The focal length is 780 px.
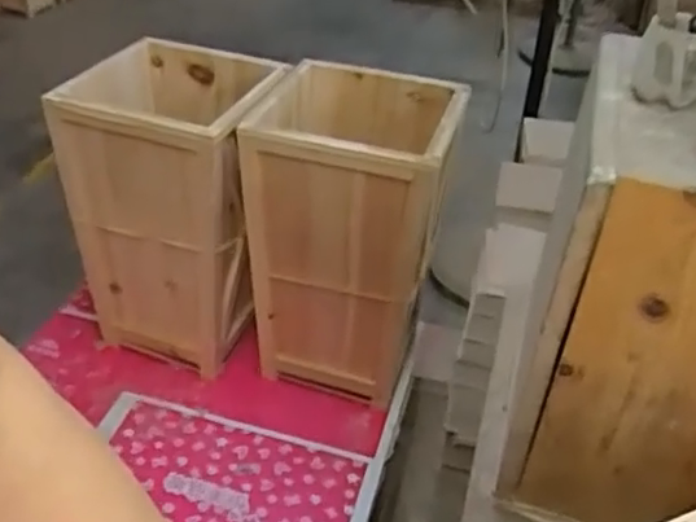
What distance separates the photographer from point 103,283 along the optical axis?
46.54 inches

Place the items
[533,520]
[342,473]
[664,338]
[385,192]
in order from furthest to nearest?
[342,473]
[385,192]
[533,520]
[664,338]

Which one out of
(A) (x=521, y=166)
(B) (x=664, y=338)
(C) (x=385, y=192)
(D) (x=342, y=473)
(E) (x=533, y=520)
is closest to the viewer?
(B) (x=664, y=338)

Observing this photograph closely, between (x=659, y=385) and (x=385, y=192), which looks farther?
(x=385, y=192)

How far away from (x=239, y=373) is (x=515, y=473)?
539 millimetres

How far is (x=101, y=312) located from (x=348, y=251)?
44.3cm

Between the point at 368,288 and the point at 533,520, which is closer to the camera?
the point at 533,520

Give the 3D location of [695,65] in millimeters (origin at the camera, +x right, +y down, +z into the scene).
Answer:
(292, -165, 659)

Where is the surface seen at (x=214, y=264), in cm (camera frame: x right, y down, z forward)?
(-18.8, 0.5, 108.7)

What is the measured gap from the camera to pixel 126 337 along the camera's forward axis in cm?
121.4

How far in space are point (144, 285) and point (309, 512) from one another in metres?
0.400

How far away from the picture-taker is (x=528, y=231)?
48.78 inches

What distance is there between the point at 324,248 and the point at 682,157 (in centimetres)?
50.1

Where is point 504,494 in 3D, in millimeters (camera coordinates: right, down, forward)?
(152, 227, 776)

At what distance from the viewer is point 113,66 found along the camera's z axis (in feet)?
3.870

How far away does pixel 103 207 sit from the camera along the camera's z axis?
3.552ft

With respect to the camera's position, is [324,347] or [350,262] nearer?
[350,262]

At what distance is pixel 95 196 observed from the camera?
3.513 feet

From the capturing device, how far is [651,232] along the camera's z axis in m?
0.567

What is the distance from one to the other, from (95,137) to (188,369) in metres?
0.392

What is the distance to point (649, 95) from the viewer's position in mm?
674

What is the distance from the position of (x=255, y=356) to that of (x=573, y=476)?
0.599 metres

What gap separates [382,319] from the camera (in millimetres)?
1070
